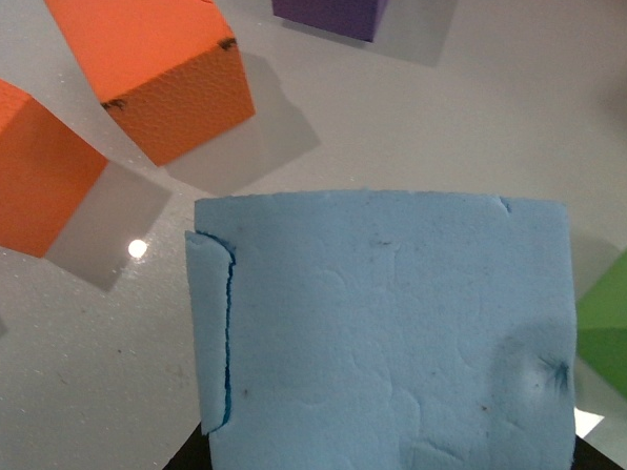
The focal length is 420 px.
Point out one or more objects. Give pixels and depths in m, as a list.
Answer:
- held block (395, 345): 0.061 m

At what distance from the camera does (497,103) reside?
231 mm

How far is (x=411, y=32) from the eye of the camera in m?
0.243

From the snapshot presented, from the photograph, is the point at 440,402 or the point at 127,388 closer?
the point at 440,402

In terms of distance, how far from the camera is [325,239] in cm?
6.3

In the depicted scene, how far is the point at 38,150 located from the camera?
0.175 metres

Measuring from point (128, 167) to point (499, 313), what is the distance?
20.8cm

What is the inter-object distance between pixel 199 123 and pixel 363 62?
99 mm

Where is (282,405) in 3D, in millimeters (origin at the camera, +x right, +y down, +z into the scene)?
(-4, 25, 60)

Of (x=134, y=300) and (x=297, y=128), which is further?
(x=297, y=128)

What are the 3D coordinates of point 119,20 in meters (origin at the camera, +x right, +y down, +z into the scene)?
(-0.078, -0.086, 0.169)

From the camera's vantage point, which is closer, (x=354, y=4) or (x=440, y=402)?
(x=440, y=402)

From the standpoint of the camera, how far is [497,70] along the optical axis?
0.236 meters

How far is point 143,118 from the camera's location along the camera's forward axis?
0.584ft

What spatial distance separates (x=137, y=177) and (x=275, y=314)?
0.186 meters

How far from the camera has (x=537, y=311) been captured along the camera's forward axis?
0.063m

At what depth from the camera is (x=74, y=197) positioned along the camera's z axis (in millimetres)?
209

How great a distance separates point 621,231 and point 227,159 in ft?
0.671
